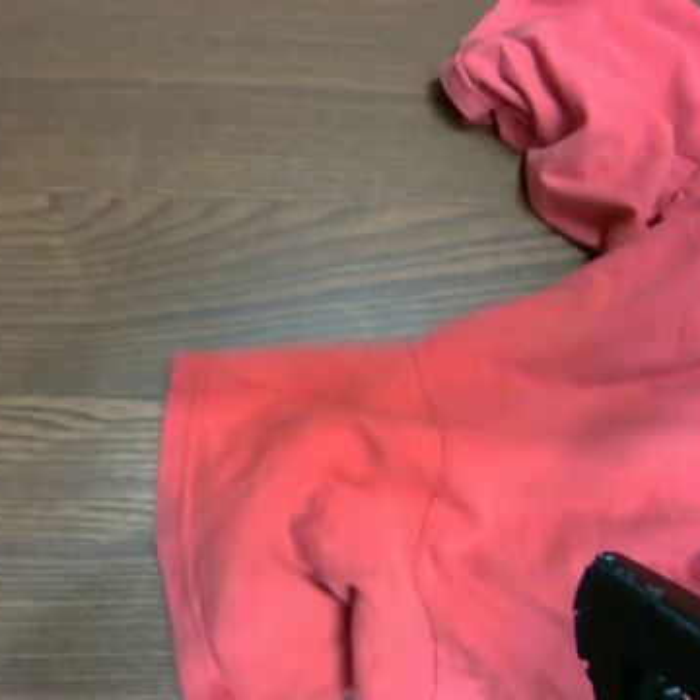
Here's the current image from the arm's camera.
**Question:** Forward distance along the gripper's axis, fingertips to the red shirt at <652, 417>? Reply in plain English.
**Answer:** Moving straight along its axis, the tool tip reaches the level of the red shirt at <652, 417> after 227 mm.

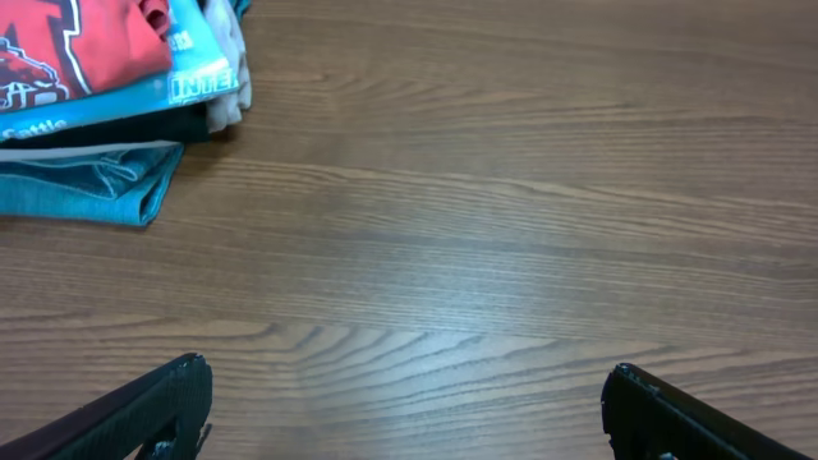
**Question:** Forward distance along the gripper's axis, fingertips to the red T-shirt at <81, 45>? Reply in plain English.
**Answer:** Moving straight along its axis, the tool tip reaches the level of the red T-shirt at <81, 45> after 206 mm.

